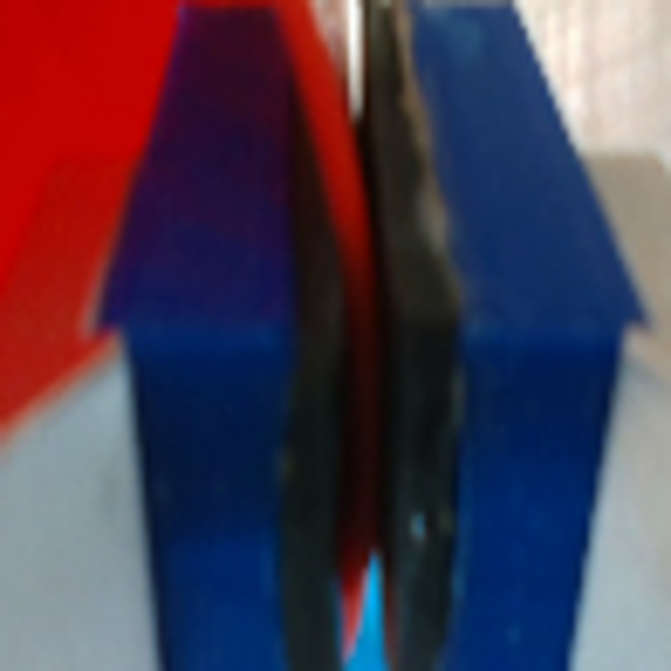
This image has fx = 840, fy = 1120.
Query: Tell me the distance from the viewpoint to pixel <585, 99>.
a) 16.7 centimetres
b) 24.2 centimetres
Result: b
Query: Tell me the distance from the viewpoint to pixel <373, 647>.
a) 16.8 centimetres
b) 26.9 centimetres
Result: b
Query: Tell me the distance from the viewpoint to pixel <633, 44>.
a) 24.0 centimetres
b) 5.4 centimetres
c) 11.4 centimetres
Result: a
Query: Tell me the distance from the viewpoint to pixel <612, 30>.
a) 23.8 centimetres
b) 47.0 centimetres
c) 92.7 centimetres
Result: a
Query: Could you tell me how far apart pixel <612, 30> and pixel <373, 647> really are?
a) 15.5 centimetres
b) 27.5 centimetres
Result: a
